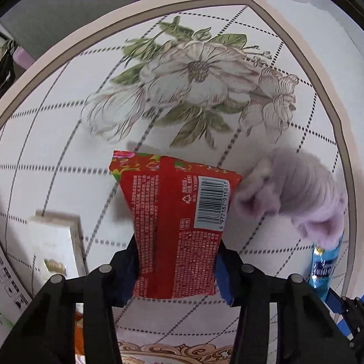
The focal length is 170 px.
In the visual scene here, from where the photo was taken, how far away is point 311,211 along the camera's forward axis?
0.116m

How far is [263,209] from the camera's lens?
11.2 cm

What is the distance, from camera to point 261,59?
0.359 ft

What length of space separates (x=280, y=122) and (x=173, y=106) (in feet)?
0.275

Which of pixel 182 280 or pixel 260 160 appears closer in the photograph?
pixel 182 280

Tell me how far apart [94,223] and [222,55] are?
0.539ft

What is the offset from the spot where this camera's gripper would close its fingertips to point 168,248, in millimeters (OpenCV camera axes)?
(-2, -6, -40)

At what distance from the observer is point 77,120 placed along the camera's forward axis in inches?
4.19

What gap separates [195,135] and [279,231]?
0.100 metres

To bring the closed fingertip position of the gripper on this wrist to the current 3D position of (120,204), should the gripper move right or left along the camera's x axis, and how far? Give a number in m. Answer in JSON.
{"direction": "left", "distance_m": 0.037}

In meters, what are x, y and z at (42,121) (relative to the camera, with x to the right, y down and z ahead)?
(-0.118, -0.054, 0.104)

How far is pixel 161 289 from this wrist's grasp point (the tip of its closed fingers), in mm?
45

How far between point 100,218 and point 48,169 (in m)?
0.062

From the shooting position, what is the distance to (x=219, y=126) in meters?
0.112

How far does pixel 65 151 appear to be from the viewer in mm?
108

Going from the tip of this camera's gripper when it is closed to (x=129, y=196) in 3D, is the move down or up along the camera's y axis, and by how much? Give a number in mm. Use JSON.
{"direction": "up", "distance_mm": 34}

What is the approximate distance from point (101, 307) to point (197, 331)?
140 millimetres

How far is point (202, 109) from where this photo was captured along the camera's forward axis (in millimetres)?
111

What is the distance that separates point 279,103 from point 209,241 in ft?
0.387

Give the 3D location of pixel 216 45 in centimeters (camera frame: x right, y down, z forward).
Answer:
(3.0, -11.3, 10.7)

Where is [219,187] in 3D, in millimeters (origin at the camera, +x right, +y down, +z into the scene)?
(19, 3, 86)

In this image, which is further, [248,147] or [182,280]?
[248,147]

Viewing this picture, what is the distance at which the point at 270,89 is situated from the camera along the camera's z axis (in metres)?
0.112

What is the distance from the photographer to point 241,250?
12.0cm

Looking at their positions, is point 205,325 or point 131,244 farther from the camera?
point 205,325
